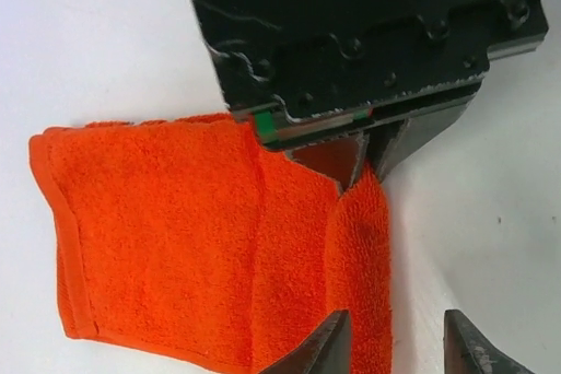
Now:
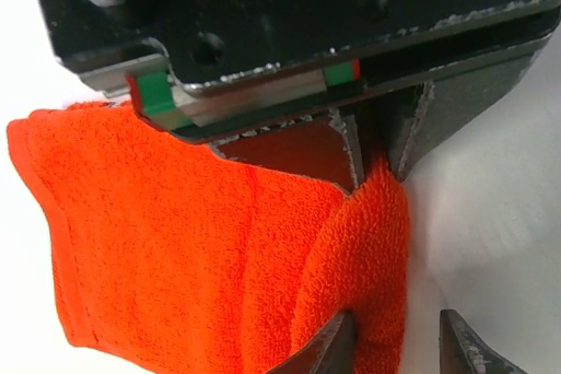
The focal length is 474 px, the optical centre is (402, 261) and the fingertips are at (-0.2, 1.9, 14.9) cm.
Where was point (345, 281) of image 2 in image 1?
[349, 259]
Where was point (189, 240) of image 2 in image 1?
[201, 234]
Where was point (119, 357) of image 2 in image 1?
[122, 343]
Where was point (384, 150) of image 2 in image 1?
[370, 160]
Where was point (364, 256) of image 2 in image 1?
[361, 240]
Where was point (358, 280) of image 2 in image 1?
[357, 259]
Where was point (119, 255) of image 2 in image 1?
[130, 251]
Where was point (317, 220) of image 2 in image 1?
[316, 214]
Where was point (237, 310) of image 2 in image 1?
[247, 288]
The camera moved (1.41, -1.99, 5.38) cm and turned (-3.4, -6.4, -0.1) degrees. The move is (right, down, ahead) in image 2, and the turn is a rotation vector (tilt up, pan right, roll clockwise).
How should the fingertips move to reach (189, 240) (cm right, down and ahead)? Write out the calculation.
Same point in image 1: (201, 234)
Lens distortion: small
Without the rotation = (201, 234) rotated by (3.4, 6.4, 0.1) degrees = (260, 207)
Shift in x = 260 - 189 = 71 px
Pixels from centre = 260 - 402 = -142 px
Depth = (focal length · move right - pixels from centre · move ahead) / shift = (474 · 1.41 - (-142) · 5.38) / 71 = (668.34 - (-763.96)) / 71 = 1432.3 / 71 = 20.2 cm
Right of the camera = (x - centre x) · depth / focal length = (189 - 402) · 20.2 / 474 = -9.1 cm
Down from the camera = (y - centre y) · depth / focal length = (240 - 261) · 20.2 / 474 = -0.9 cm
From the fingertips = (right, down, depth) - fingertips = (-9.1, -0.9, 20.2) - (-0.2, 1.9, 14.9) = (-8.9, -2.8, 5.3) cm
If I closed now, would that point be between the fingertips? no
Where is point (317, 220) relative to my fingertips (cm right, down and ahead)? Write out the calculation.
Same point in image 1: (316, 214)
Lens distortion: small
Without the rotation = (316, 214) rotated by (3.4, 6.4, 0.1) degrees = (369, 186)
Shift in x = 369 - 317 = 52 px
Pixels from centre = 369 - 402 = -33 px
Depth = (focal length · move right - pixels from centre · move ahead) / shift = (474 · 1.41 - (-33) · 5.38) / 52 = (668.34 - (-177.54)) / 52 = 845.88 / 52 = 16.3 cm
Right of the camera = (x - centre x) · depth / focal length = (317 - 402) · 16.3 / 474 = -2.9 cm
Down from the camera = (y - centre y) · depth / focal length = (220 - 261) · 16.3 / 474 = -1.4 cm
From the fingertips = (right, down, depth) - fingertips = (-2.9, -1.4, 16.3) - (-0.2, 1.9, 14.9) = (-2.7, -3.3, 1.4) cm
If I closed now, would that point be between the fingertips? no
